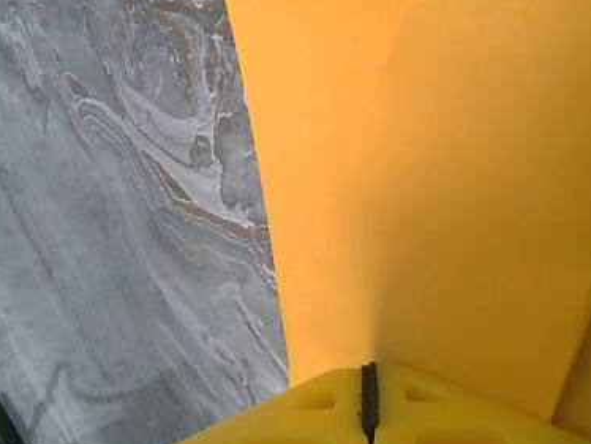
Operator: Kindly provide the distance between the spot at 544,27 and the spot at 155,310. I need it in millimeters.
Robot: About 134 millimeters
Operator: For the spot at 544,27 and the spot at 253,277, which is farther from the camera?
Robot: The spot at 253,277
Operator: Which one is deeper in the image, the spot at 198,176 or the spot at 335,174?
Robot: The spot at 198,176
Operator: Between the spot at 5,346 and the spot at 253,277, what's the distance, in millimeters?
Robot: About 327 millimeters
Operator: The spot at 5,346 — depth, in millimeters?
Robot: About 397 millimeters
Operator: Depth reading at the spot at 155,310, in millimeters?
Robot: About 171 millimeters
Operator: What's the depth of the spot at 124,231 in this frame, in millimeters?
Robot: About 173 millimeters
